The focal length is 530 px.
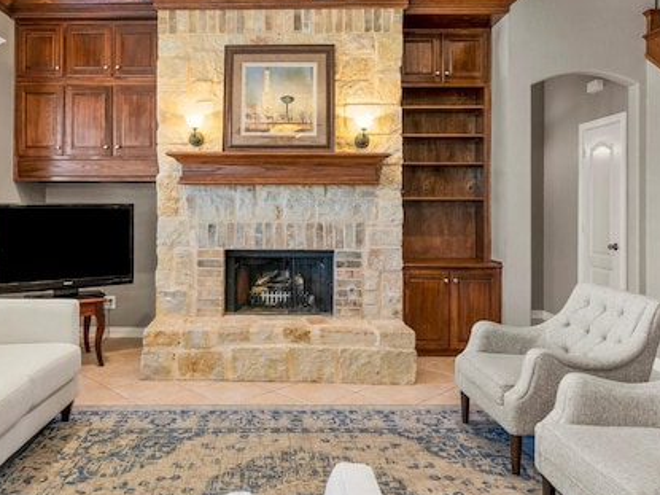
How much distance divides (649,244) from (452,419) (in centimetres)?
234

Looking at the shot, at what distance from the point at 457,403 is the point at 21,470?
8.40 feet

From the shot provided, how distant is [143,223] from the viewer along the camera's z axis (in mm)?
4616

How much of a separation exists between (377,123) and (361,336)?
1.66 meters

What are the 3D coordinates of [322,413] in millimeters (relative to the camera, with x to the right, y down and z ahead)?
(-65, 1004, 3337)

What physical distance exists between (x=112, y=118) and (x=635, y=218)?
440 centimetres

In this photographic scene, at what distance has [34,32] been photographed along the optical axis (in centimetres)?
405

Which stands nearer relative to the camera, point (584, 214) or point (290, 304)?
point (290, 304)

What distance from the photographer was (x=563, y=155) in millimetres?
5648

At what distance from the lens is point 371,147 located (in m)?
4.21

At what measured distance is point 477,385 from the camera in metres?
3.01

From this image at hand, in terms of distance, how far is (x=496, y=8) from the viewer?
431cm

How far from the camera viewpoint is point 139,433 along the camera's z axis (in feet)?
9.50

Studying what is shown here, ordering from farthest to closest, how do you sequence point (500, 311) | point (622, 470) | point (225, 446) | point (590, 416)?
point (500, 311), point (225, 446), point (590, 416), point (622, 470)

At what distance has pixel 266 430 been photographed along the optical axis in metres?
3.03

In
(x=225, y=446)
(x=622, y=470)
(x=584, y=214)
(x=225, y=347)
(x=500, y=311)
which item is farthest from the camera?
(x=584, y=214)

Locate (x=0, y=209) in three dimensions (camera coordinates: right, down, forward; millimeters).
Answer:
(-2369, -271, 3513)

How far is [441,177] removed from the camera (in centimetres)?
488

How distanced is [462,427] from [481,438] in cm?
15

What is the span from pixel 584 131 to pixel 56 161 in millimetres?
4899

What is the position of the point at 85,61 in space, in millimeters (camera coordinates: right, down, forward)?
(-2065, -1571, 4116)

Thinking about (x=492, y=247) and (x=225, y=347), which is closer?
(x=225, y=347)

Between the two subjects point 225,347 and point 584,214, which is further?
point 584,214
